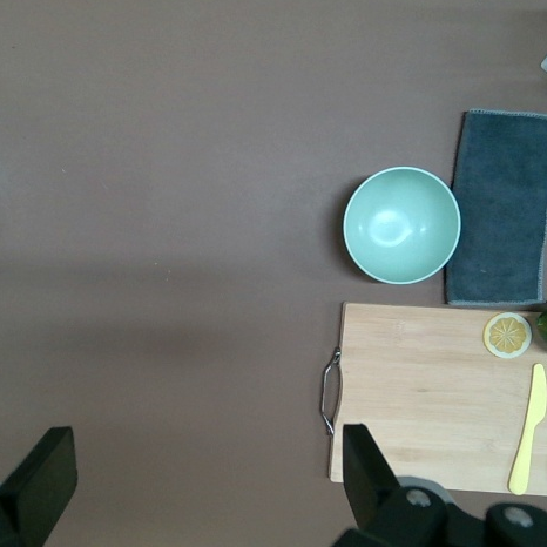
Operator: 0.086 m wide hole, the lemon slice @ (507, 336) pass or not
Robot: Yes.
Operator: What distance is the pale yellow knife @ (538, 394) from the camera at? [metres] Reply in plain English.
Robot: The pale yellow knife @ (538, 394) lies at roughly 0.570 m from the camera.
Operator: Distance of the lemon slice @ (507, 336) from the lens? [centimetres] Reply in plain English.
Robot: The depth of the lemon slice @ (507, 336) is 56.2 cm.
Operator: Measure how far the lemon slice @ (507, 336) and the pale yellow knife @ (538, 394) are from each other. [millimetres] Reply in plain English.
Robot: The distance of the lemon slice @ (507, 336) from the pale yellow knife @ (538, 394) is about 88 mm.
